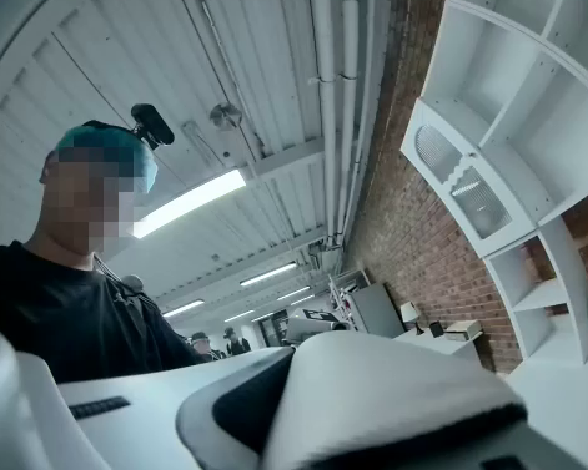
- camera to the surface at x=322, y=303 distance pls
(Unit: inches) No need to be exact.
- 161 inches
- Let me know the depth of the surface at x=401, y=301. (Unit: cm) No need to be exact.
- 216 centimetres
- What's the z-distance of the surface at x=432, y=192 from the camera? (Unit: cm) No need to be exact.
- 112 centimetres
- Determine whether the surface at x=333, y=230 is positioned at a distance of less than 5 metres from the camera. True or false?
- true
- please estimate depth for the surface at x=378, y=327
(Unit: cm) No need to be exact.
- 221 centimetres
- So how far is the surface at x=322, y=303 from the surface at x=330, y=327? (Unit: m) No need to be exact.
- 4.15 metres
